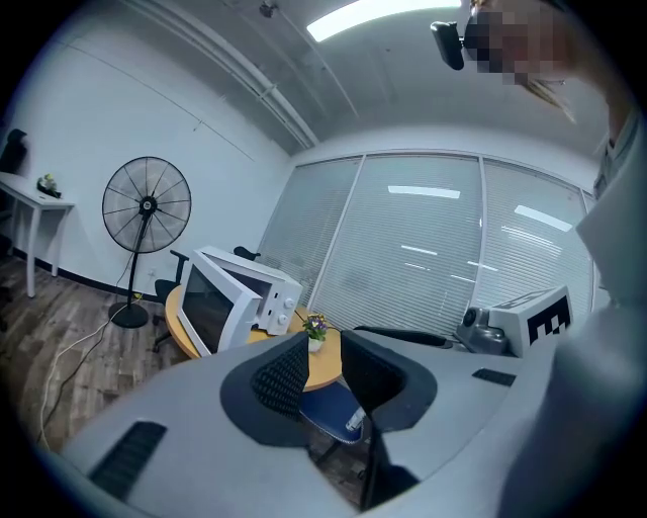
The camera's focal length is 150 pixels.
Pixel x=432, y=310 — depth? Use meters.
approx. 0.785 meters
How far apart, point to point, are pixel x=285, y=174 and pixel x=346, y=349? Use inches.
approx. 98.3 inches
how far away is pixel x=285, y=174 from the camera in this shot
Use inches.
approx. 83.5 inches
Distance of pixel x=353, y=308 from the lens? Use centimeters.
approx. 105.7 centimeters
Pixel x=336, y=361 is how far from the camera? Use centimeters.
approx. 57.7 centimeters
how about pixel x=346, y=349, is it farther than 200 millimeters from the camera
no
